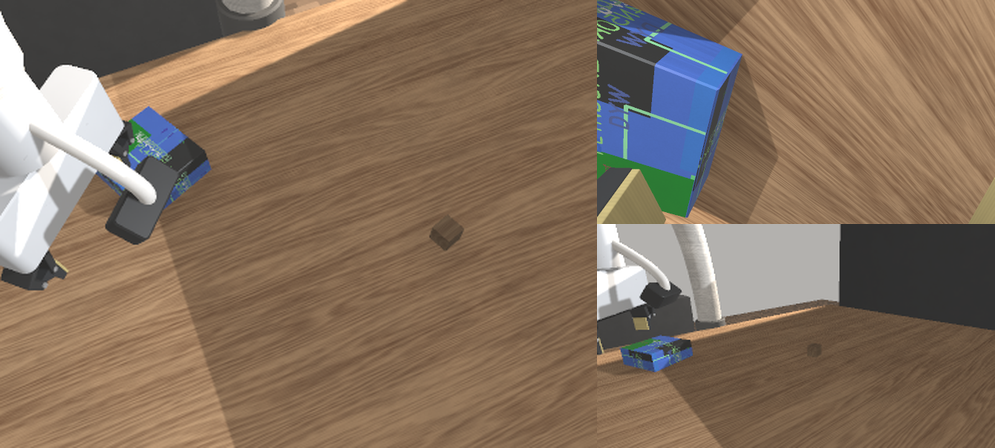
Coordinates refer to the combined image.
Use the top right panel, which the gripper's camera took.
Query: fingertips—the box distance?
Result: 81 millimeters
